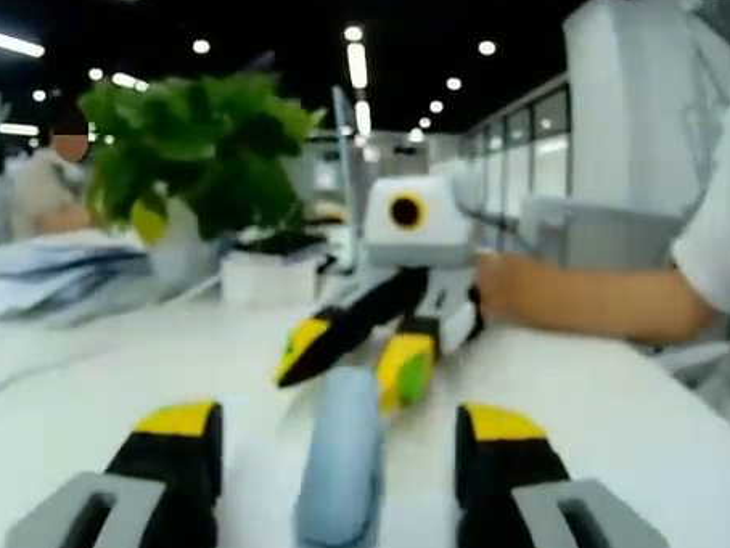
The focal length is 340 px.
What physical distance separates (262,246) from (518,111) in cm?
533.2

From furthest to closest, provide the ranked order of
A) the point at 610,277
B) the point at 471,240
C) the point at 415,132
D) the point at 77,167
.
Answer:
1. the point at 415,132
2. the point at 77,167
3. the point at 610,277
4. the point at 471,240

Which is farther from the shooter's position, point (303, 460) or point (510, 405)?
point (510, 405)

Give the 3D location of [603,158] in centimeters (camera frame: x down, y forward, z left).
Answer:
(-83.5, 203.8, -182.8)

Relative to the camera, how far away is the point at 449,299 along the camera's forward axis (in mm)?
210

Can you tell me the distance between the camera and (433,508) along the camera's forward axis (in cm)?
11.3

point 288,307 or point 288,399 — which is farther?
point 288,307

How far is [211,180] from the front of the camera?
293 millimetres

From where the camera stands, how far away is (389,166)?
240.35 inches

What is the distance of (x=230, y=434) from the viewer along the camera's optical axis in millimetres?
150

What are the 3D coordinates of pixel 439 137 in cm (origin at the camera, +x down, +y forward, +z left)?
(-259.2, 611.0, -145.3)

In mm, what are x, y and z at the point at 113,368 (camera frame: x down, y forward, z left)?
(69, 183, 171)

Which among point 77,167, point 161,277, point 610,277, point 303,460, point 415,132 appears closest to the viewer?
point 303,460

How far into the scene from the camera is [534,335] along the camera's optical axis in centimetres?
28.8

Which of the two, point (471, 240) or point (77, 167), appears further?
point (77, 167)

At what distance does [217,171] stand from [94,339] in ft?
0.63

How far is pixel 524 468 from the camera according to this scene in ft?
0.23

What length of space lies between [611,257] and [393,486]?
59.2cm

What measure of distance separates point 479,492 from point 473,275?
0.18 m

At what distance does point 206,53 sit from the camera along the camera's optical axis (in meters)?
3.41

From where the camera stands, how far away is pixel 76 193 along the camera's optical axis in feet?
3.19

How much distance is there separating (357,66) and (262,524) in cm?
491.7

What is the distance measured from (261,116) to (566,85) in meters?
4.10
